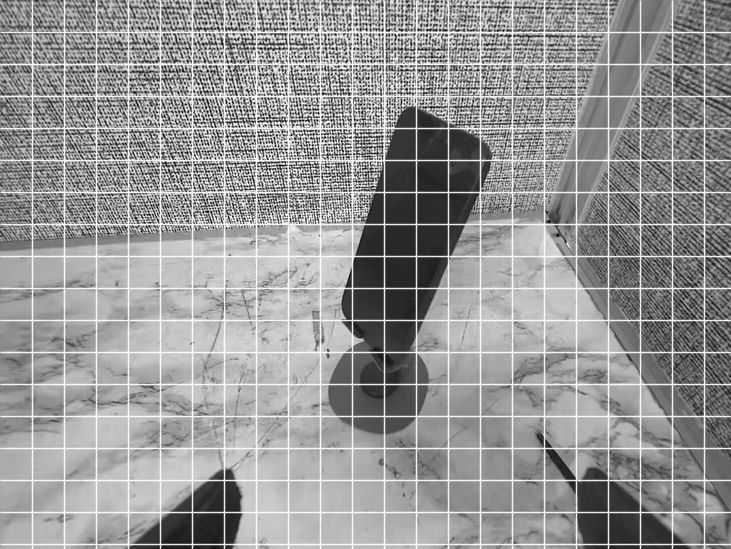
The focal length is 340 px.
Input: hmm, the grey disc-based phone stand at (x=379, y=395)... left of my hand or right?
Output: left
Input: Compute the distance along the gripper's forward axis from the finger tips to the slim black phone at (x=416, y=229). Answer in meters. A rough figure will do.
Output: 0.14
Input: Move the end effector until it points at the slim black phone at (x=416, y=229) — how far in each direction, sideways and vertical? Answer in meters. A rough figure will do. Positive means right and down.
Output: 0.01, -0.03
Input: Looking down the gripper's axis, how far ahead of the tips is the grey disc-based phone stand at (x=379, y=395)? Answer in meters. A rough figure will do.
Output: 0.16
